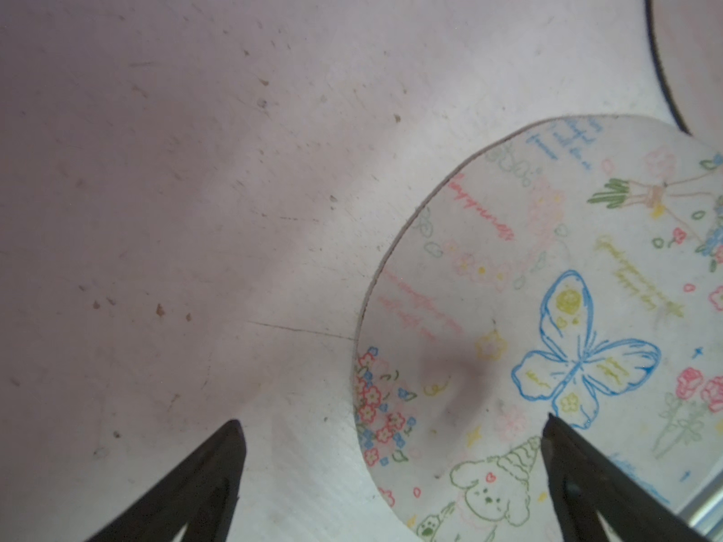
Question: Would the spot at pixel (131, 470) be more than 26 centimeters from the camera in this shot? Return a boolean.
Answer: False

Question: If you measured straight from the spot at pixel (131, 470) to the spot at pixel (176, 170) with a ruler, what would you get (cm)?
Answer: About 10.4 centimeters

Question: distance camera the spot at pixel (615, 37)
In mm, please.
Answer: About 99 millimeters

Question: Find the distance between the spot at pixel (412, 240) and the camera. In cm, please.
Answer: About 10.8 centimeters

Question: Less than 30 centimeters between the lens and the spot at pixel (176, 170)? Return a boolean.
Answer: True

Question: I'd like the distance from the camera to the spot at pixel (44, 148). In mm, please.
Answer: About 105 millimeters

